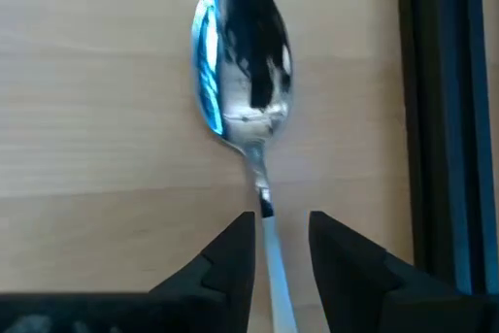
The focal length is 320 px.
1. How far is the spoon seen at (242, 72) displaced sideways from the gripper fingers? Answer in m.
Left: 0.017 m
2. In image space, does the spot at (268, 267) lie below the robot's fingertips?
Yes
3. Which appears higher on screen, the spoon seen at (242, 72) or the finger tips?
The spoon seen at (242, 72)
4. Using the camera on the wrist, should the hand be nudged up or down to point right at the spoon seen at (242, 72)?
Up
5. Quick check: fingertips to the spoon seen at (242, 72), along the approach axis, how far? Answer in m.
Approximately 0.024 m
